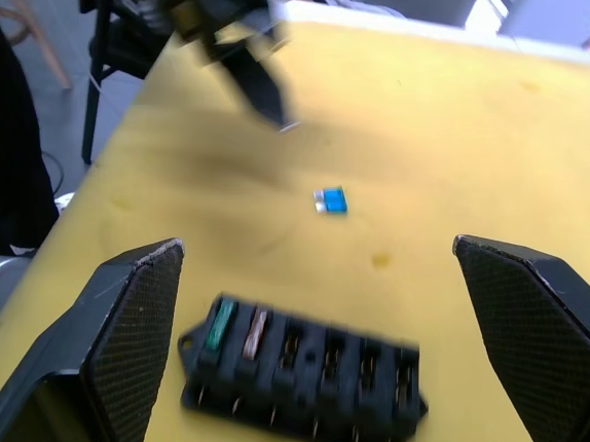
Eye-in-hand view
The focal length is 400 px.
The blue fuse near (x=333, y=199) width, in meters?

0.019

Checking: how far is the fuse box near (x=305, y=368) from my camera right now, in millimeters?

154

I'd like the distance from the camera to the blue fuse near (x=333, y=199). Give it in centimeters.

25.3

